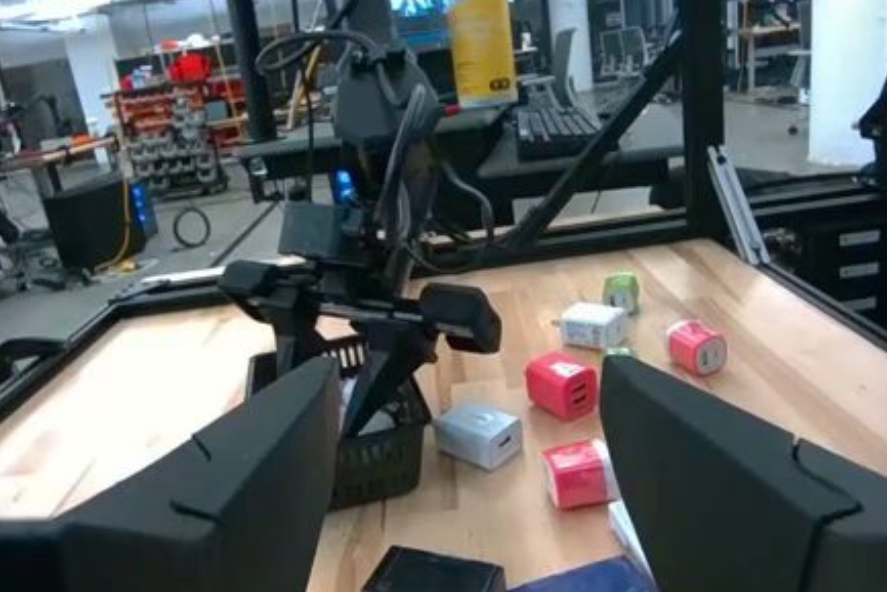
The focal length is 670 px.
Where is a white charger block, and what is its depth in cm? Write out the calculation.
Location: (478, 431)
Edges: (468, 461), (486, 406)
Span in pixels = √((486 − 468)² + (461 − 406)²) = 58 px
True span ≈ 3.7 cm
Depth = focal length × true span / span in pixels = 670 × 3.7 / 58 = 42.7 cm
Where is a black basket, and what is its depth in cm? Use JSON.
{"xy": [377, 459], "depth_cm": 39.2}
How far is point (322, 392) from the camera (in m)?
0.090
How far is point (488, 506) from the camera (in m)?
0.383
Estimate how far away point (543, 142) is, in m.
0.967
